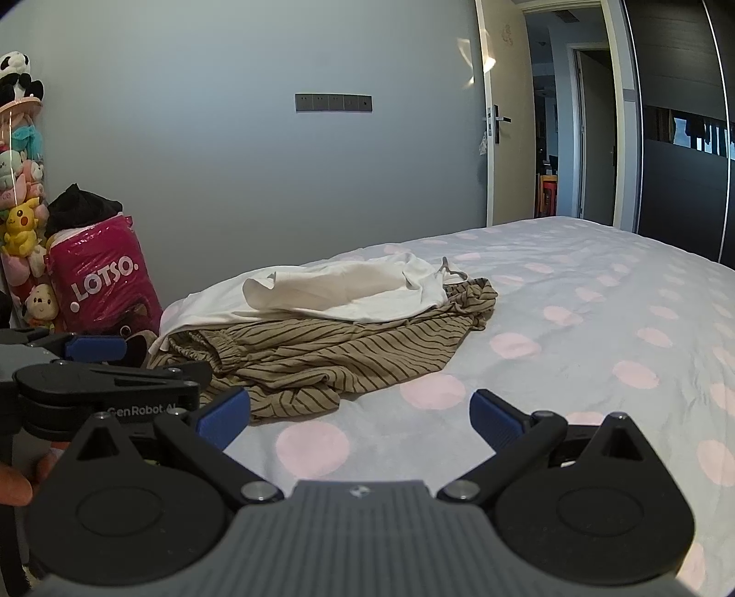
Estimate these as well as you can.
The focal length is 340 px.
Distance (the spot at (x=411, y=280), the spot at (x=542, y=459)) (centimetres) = 54.3
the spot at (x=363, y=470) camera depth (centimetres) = 28.2
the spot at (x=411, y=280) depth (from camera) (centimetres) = 60.3
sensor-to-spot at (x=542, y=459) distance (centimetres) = 7.0
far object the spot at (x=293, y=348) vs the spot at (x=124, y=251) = spot at (x=124, y=251)
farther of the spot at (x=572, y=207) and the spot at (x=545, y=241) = spot at (x=572, y=207)
